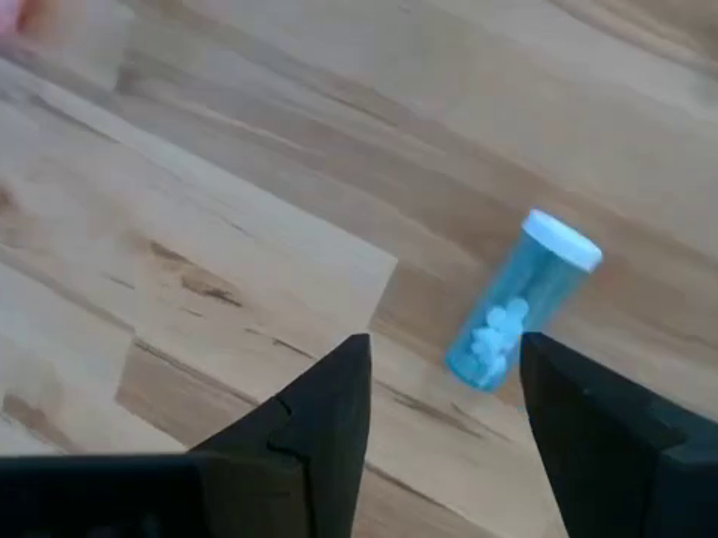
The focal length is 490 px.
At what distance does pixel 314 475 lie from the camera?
2.48 inches

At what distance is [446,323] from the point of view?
0.611ft

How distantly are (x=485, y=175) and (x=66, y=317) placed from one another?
214 mm

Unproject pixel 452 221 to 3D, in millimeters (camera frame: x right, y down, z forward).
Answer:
(35, -18, 179)

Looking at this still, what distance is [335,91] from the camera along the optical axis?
186mm

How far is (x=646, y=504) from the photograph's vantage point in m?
0.057

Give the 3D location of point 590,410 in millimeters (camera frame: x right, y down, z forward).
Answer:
(35, 22, 71)

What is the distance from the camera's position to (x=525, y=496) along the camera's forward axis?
0.187 m

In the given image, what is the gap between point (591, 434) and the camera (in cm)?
7.1

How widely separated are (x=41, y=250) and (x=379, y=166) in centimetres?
17.7

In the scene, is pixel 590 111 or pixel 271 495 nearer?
pixel 271 495

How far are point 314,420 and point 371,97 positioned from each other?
0.142m

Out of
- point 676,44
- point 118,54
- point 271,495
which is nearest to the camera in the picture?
point 271,495

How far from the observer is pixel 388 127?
0.594ft

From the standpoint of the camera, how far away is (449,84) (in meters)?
0.171

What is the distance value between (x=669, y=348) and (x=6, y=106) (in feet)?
0.993

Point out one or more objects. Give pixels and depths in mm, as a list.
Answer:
- blue bottle (518, 304): 170 mm
